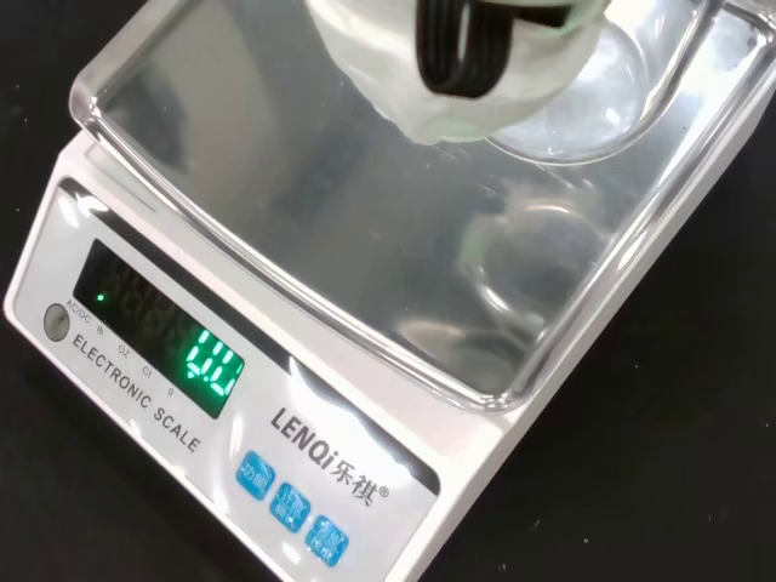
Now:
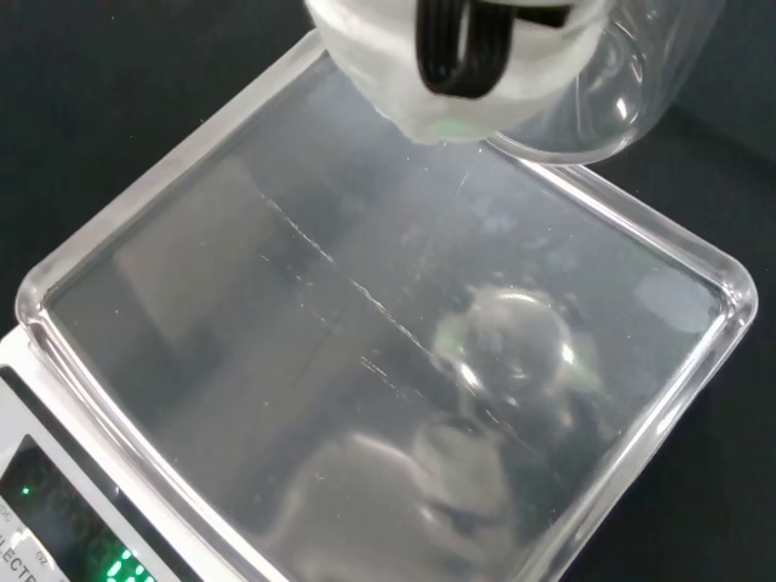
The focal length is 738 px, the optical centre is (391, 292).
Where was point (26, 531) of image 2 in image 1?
[106, 330]
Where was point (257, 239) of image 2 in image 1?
[291, 28]
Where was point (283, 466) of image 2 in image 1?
[339, 230]
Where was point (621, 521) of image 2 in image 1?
[667, 285]
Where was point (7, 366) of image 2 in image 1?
[68, 178]
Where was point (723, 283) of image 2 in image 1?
[760, 13]
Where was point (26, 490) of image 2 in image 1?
[100, 296]
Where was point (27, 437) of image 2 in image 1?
[96, 241]
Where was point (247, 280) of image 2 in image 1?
[286, 68]
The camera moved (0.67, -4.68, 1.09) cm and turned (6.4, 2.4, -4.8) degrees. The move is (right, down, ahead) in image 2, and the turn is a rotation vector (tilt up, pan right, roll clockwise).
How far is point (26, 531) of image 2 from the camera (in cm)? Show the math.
Match in image 1: (106, 330)
Lens distortion: small
With the camera's turn undone = (106, 330) rotated by (-6.4, -2.4, 4.8) degrees = (61, 389)
Disparity in y = 389 - 531 = -142 px
Pixels from centre = 389 - 292 = 97 px
Depth = (focal length × move down - pixels from centre × move ahead) / disparity = (738 × (-4.68) - 97 × 1.09) / (-142) = (-3453.84 - 105.73) / (-142) = -3559.57 / (-142) = 25.1 cm
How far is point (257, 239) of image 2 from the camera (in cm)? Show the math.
Match in image 1: (291, 28)
Lens distortion: small
With the camera's turn undone = (291, 28) rotated by (-6.4, -2.4, 4.8) degrees = (282, 108)
Disparity in y = 108 - 239 = -131 px
Pixels from centre = 108 - 292 = -184 px
Depth = (focal length × move down - pixels from centre × move ahead) / disparity = (738 × (-4.68) - (-184) × 1.09) / (-131) = (-3453.84 - (-200.56)) / (-131) = -3253.28 / (-131) = 24.8 cm
